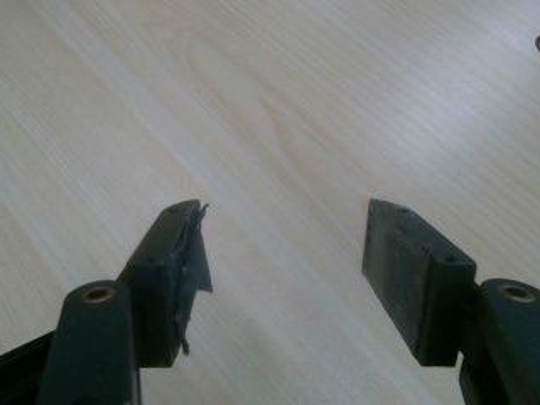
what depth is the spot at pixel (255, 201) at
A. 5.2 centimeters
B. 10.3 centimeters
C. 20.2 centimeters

C

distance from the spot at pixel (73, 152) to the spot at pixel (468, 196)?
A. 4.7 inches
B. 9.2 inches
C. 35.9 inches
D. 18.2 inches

B

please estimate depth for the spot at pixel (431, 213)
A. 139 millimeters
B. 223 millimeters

B

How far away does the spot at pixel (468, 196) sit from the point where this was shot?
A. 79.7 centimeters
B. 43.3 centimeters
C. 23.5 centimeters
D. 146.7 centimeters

C

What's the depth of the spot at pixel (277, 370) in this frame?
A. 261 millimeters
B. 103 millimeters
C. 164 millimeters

C

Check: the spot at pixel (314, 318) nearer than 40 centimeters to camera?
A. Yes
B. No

A

